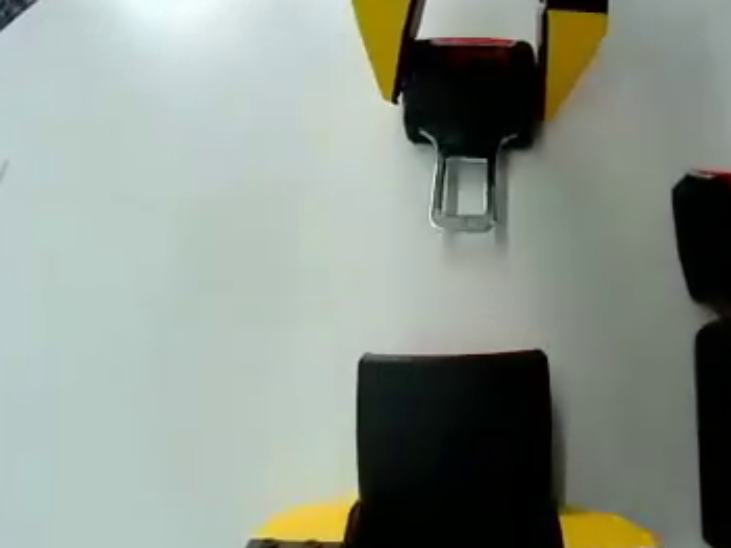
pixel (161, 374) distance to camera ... 15.8 centimetres
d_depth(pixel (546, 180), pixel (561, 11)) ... 3.1 centimetres
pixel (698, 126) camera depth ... 14.4 centimetres
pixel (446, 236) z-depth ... 15.0 centimetres
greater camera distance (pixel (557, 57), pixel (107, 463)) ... Pixel (107, 463)
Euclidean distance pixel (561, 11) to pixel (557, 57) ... 1.7 centimetres
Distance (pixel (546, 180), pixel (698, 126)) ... 8.2 centimetres
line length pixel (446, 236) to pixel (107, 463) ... 16.7 centimetres
